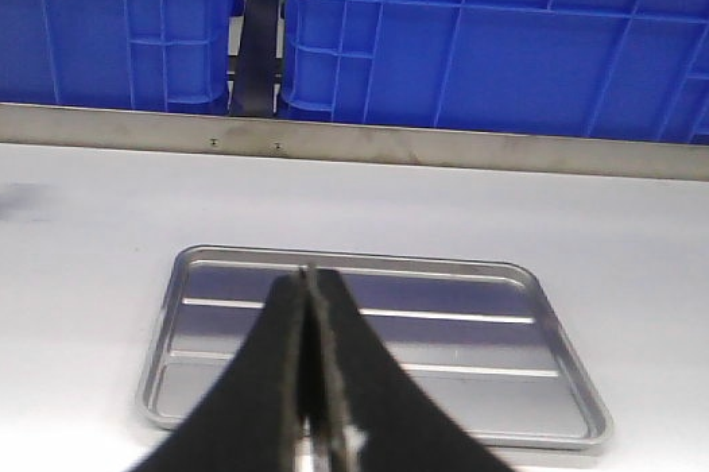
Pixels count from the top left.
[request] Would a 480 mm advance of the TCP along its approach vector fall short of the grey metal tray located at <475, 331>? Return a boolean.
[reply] False
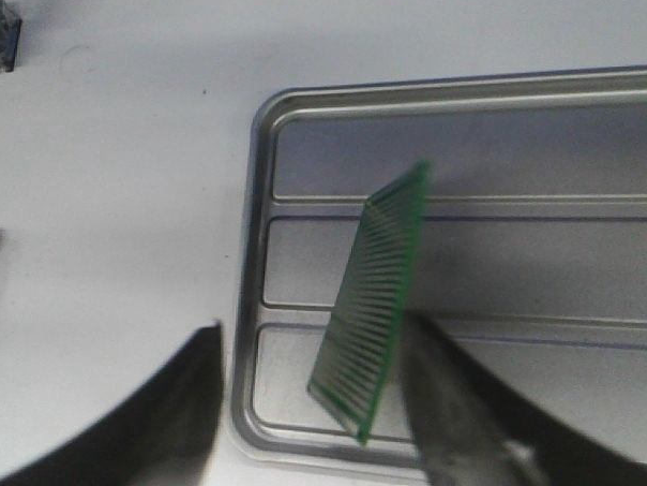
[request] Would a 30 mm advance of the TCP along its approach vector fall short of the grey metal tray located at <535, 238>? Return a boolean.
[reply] True
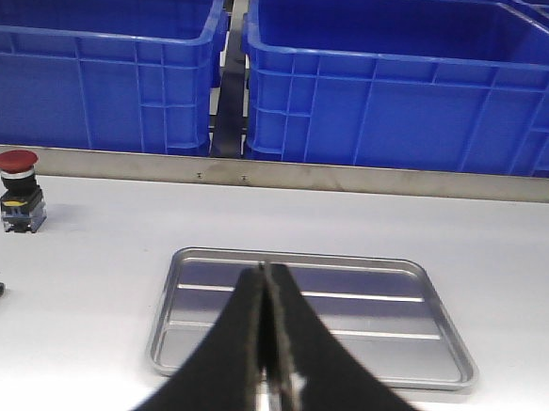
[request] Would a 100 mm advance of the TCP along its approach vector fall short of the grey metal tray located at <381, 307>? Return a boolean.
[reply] True
